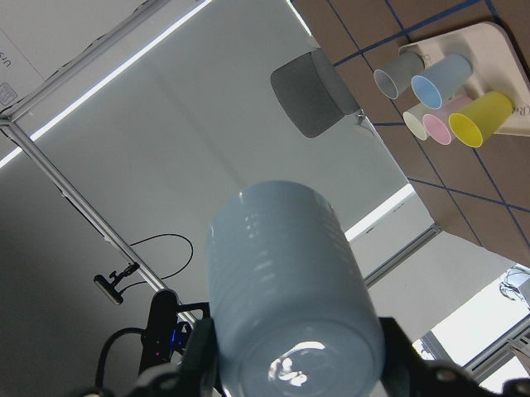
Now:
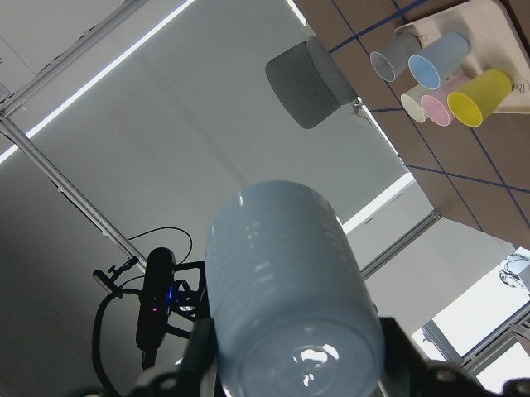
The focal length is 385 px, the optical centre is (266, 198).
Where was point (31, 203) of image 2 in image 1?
[34, 205]
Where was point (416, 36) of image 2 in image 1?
[419, 56]
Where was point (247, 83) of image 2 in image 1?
[251, 91]
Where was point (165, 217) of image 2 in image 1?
[166, 221]
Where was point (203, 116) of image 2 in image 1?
[207, 122]
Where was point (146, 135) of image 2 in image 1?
[151, 140]
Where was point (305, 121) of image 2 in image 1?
[309, 129]
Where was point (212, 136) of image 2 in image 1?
[215, 143]
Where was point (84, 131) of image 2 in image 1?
[89, 135]
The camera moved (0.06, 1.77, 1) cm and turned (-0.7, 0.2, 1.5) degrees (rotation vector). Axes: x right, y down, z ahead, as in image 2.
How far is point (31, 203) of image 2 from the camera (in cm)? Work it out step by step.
In image 1: (34, 205)
Lens distortion: small
With the camera's turn undone = (34, 205) rotated by (0.7, -0.2, -1.5) degrees = (32, 206)
Shift in y = 206 − 203 = 3 px, too small to triangulate
Depth ≈ 230.7 cm
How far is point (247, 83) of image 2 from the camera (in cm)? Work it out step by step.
In image 1: (251, 91)
Lens distortion: small
With the camera's turn undone = (251, 91) rotated by (0.7, -0.2, -1.5) degrees = (247, 86)
Shift in y = 86 − 83 = 3 px, too small to triangulate
Depth ≈ 239.2 cm
